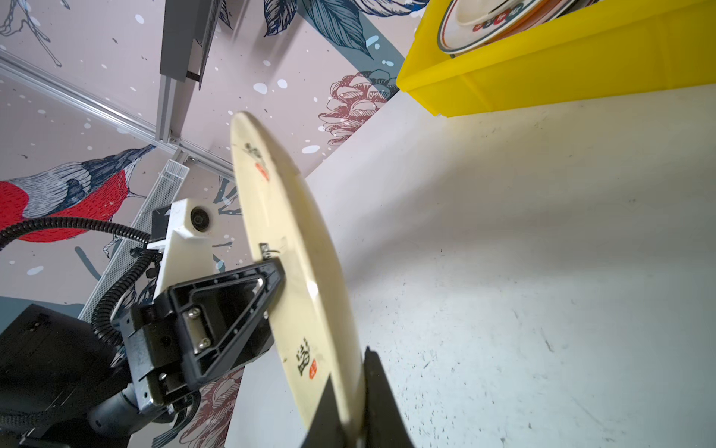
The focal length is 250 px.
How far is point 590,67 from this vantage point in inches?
8.24

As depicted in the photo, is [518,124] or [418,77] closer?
[518,124]

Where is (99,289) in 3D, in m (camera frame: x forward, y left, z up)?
(0.584, 0.597, -0.148)

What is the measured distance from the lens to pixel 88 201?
25.33 inches

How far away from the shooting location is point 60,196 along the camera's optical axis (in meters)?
0.61

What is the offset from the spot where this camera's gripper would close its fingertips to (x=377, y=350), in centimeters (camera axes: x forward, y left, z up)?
(24.6, -3.0, -11.3)

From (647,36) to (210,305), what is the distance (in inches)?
13.55

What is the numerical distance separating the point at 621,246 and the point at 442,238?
0.525ft

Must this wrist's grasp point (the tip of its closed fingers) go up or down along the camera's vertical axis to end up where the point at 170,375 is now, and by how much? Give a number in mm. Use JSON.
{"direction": "down", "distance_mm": 42}

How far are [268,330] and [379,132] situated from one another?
0.46 metres

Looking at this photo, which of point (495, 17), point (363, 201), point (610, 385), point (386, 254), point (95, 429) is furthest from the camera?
point (363, 201)

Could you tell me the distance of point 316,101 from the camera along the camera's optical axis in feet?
2.07

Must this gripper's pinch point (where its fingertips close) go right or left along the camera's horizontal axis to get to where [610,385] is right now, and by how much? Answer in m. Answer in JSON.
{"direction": "right", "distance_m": 0.172}

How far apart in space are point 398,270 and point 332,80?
44.2 centimetres

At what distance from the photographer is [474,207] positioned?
30.1 centimetres

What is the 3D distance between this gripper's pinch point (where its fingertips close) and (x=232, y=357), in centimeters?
11.3

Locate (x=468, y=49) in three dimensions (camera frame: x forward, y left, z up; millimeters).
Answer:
(284, -128, 181)

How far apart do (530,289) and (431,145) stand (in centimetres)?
24.7

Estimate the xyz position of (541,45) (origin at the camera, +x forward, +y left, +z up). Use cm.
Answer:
(20.1, -14.9, 13.1)

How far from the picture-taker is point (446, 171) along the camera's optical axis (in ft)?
1.18

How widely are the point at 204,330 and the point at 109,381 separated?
0.10 meters

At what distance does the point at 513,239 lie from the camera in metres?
0.25

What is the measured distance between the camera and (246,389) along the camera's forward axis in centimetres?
62.8

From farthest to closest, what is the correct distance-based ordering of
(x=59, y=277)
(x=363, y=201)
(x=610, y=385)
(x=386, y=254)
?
(x=59, y=277)
(x=363, y=201)
(x=386, y=254)
(x=610, y=385)

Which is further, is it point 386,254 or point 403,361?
point 386,254

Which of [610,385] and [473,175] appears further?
[473,175]

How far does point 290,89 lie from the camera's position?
2.016ft
